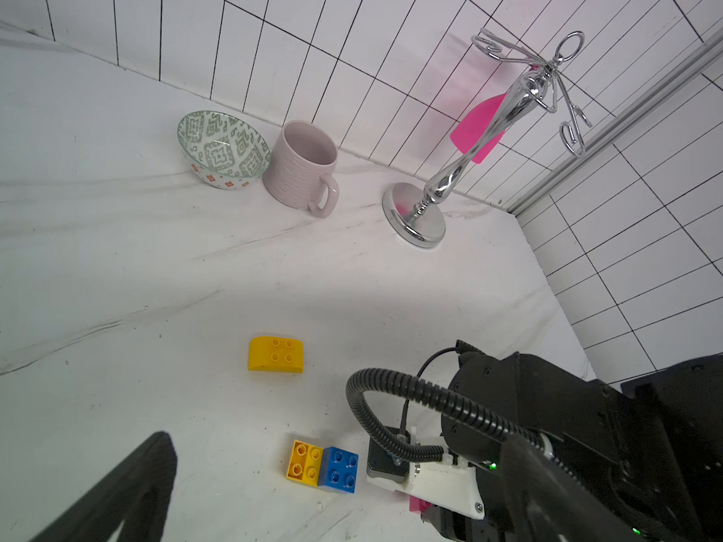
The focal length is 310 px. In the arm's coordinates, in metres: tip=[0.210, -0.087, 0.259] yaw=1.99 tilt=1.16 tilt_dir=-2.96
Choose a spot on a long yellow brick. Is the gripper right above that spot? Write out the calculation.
Long yellow brick: pixel (276, 355)
Where the gripper would land: (206, 491)
Gap right in the picture ≈ 0.043 m
Gap up in the picture ≈ 0.117 m
Picture right, in the arm's axes = (cos(yaw), sin(yaw)) = (cos(1.99), sin(1.99)) = (-0.407, 0.913)
Picture up, in the arm's axes = (-sin(yaw), cos(yaw)) = (-0.913, -0.407)
Move = gap right · picture right + gap up · picture up = 0.043 · (-0.407, 0.913) + 0.117 · (-0.913, -0.407) = (-0.124, -0.008) m
Target = tip + move = (0.210, -0.087) + (-0.124, -0.008) = (0.086, -0.095) m
Length of the move = √((-0.124)² + (-0.008)²) = 0.124 m
Lined up (within 0.02 m)? 0.124 ≥ 0.02, so no
